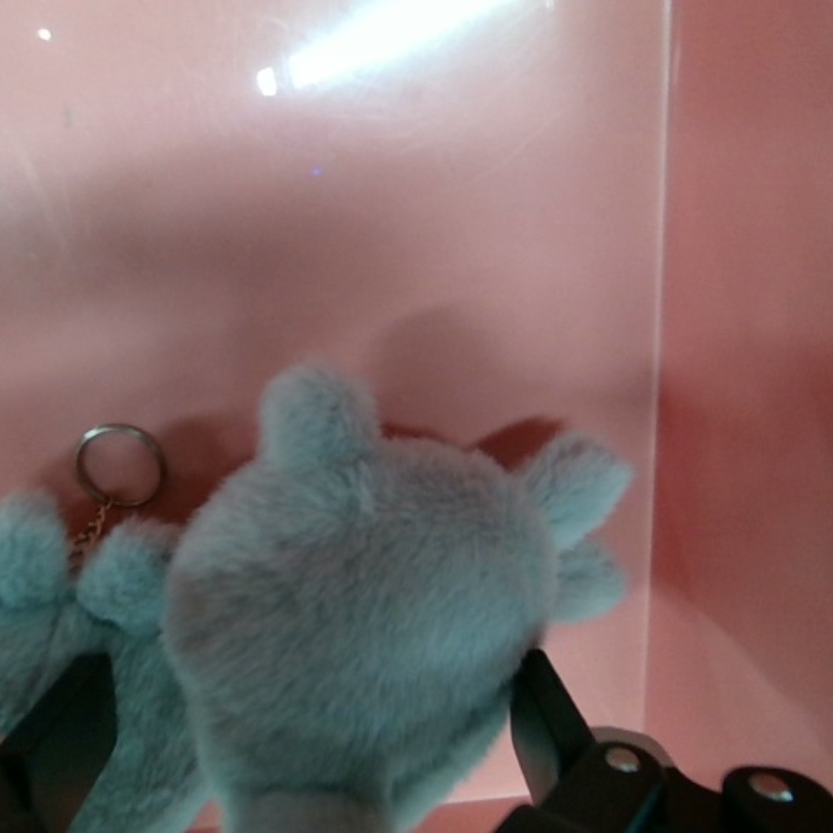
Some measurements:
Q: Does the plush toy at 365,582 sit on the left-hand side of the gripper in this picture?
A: Nope
